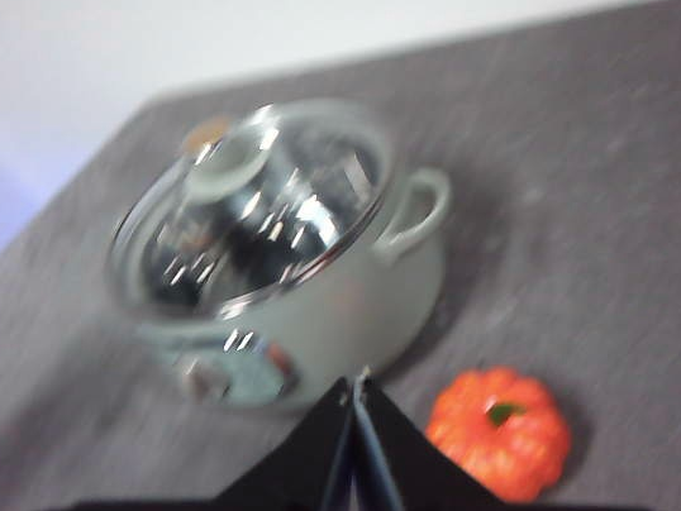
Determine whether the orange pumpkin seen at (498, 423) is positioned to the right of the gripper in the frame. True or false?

True

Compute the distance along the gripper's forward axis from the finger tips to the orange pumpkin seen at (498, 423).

The forward offset of the orange pumpkin seen at (498, 423) from the gripper's fingertips along the approach axis is 16 cm.

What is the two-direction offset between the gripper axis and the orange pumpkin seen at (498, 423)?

In the gripper frame, pointing the fingers straight at the orange pumpkin seen at (498, 423) calls for a shift of 8 cm to the right and 12 cm down.

